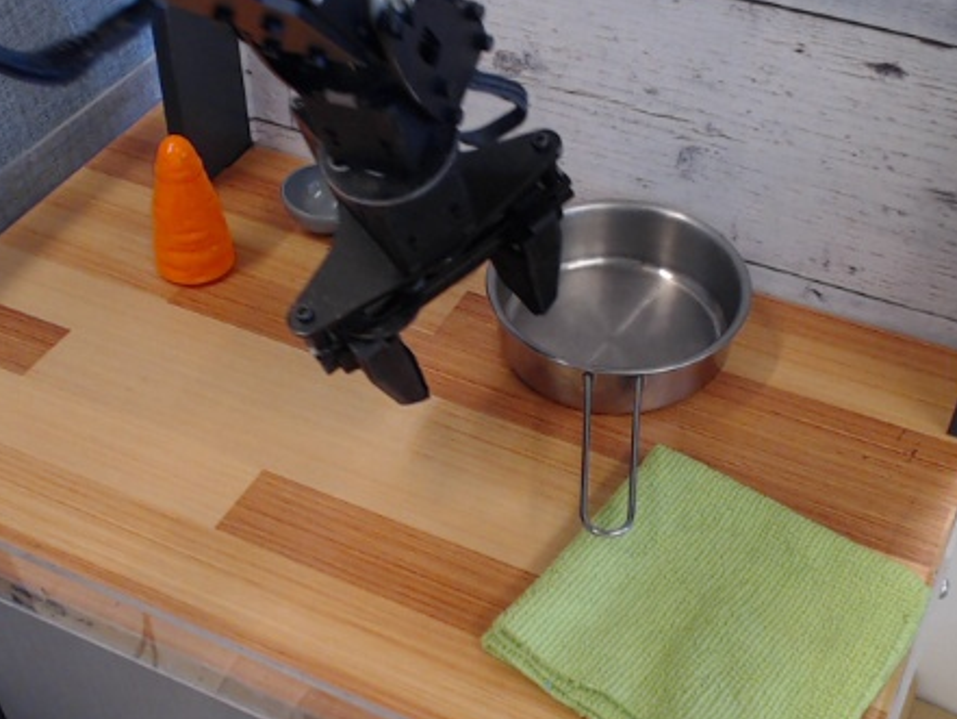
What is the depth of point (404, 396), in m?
0.45
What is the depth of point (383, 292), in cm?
40.4
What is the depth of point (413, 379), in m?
0.44
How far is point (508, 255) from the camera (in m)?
0.47
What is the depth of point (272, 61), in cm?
33.8
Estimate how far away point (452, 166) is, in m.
0.36
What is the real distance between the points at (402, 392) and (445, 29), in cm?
14.3
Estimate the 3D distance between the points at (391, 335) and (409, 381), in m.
0.03
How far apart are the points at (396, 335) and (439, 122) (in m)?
0.08
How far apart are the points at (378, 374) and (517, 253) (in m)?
0.07
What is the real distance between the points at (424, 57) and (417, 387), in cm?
14.7
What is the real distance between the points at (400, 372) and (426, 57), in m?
0.13
